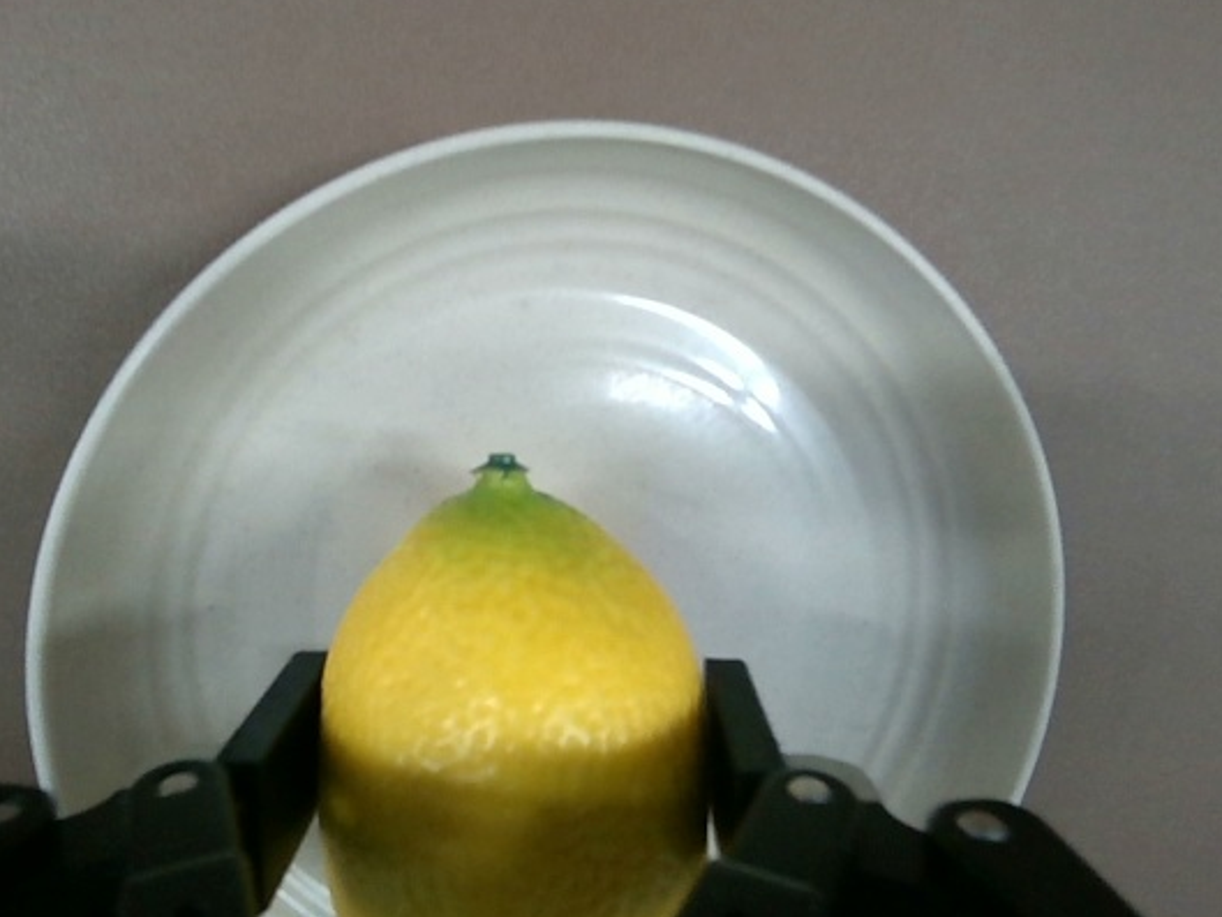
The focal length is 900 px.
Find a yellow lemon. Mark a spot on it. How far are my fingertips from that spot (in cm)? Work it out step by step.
Where the fingertips would meet: pixel (519, 722), depth: about 16.4 cm
Yellow lemon: pixel (513, 712), depth: about 11.8 cm
Ahead = object depth - fingertip depth = 11.8 - 16.4 = -4.6 cm
Right of the fingertips: about 0.2 cm
Down from the fingertips: about -1.9 cm
Total distance = sqrt(ahead^2 + right^2 + down^2) = sqrt((-4.6)^2 + 0.2^2 + (-1.9)^2) = 5.0 cm
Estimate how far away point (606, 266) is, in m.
0.176
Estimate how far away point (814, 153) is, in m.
0.195
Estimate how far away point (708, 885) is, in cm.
8.7
